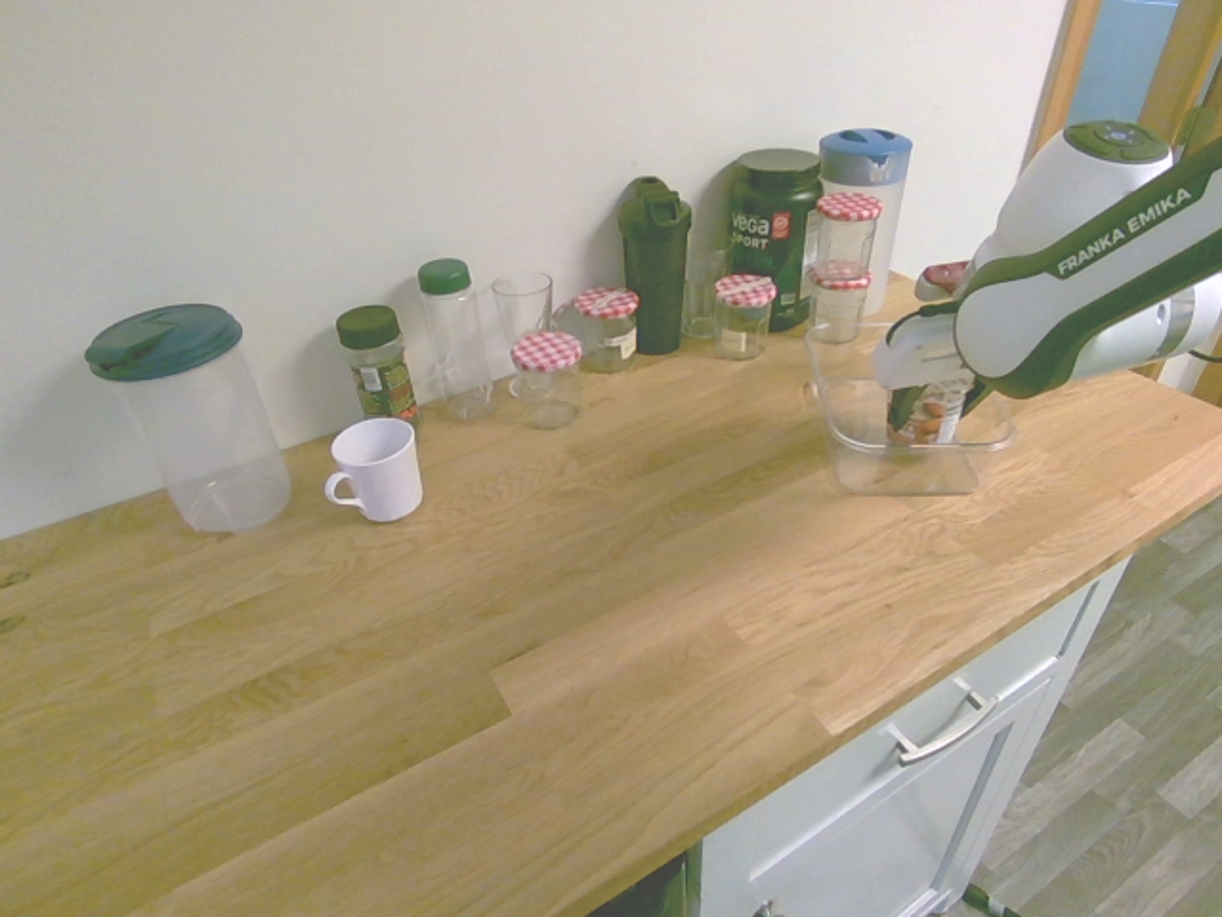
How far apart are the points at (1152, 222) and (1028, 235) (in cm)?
16.7
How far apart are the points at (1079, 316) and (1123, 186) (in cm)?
12.9
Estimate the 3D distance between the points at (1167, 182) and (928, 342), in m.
0.263
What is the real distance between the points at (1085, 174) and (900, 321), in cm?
17.2
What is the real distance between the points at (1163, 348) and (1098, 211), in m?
0.106
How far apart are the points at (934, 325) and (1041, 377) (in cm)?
17.0
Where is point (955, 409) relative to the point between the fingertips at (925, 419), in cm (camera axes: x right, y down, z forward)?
3.2, -1.0, -0.4
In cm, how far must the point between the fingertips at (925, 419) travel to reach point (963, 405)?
4.0
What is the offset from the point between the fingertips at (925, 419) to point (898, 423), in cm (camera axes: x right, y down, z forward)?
-3.8, 0.5, -2.4
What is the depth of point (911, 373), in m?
0.695
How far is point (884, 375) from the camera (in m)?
0.693
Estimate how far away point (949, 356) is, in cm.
68.5
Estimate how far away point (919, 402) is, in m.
0.758
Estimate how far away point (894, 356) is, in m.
0.676
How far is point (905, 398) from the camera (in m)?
0.756
